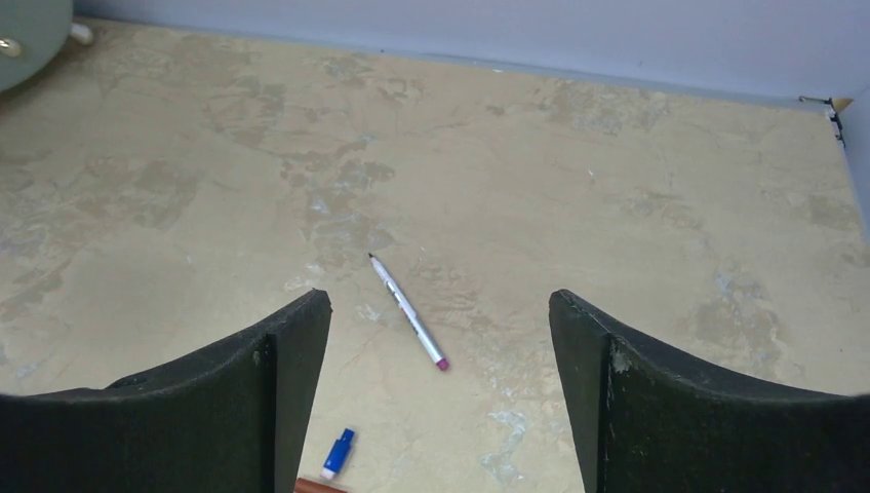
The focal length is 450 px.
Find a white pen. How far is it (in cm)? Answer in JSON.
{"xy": [424, 336], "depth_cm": 40.0}
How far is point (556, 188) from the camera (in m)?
0.482
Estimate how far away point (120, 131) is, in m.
0.514
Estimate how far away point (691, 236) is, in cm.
45.7
